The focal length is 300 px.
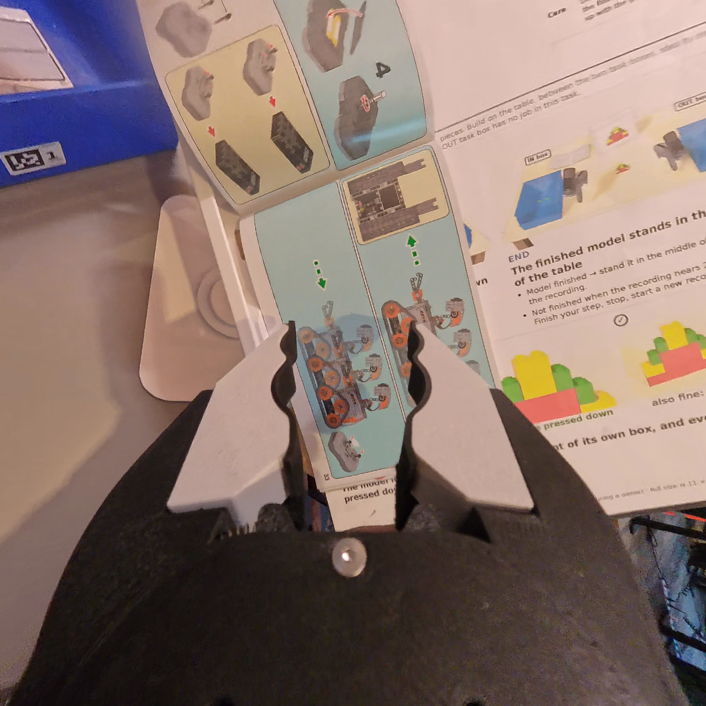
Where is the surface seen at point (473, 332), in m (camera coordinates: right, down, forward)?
(0.068, -0.012, 0.168)

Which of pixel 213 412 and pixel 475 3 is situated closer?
pixel 213 412

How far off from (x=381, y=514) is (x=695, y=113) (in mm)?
269

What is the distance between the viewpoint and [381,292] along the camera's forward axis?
0.169 metres

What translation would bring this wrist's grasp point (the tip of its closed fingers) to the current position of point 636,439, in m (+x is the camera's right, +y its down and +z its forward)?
(0.154, 0.062, 0.009)

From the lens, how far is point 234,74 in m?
0.144

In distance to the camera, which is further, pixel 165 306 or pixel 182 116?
pixel 165 306

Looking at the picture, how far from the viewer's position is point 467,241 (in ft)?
0.533

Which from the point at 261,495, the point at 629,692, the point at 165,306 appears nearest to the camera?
the point at 629,692

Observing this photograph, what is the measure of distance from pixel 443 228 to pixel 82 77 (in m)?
0.396

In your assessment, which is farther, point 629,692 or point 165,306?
point 165,306

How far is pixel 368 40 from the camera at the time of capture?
0.465 feet

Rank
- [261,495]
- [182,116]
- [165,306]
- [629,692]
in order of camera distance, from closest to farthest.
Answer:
[629,692] → [261,495] → [182,116] → [165,306]

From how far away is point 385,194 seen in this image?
16.5 cm

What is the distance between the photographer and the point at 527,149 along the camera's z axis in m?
0.160

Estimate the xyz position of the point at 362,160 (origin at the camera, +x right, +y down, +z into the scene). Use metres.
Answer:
(0.005, -0.108, 0.166)

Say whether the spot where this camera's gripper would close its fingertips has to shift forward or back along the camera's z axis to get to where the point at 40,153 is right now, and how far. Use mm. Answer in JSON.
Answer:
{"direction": "forward", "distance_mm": 89}

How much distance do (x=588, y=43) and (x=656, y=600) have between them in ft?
16.111

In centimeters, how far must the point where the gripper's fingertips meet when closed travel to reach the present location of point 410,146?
10.5

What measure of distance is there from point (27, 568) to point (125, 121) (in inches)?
14.65

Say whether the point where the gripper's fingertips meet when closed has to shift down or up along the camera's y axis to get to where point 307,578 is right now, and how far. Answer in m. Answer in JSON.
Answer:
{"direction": "down", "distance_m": 0.051}

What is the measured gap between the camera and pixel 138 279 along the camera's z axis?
29.7 cm

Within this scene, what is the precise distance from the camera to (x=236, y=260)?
6.84 inches

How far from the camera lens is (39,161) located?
248 mm

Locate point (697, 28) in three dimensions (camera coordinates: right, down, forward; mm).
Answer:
(168, -158, 144)

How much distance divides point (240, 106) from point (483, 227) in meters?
0.140

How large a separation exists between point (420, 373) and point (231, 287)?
0.416 feet
